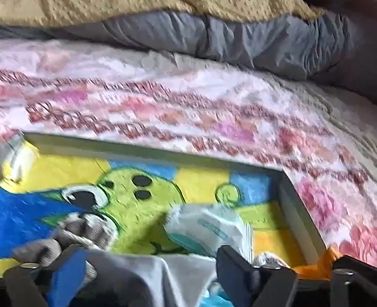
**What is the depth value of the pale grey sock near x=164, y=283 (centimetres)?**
19.7 centimetres

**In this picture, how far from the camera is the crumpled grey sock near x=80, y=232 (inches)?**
9.7 inches

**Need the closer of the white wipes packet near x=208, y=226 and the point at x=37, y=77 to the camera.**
The white wipes packet near x=208, y=226

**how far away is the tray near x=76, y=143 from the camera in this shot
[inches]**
15.9 inches

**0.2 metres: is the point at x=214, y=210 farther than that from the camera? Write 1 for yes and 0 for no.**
1

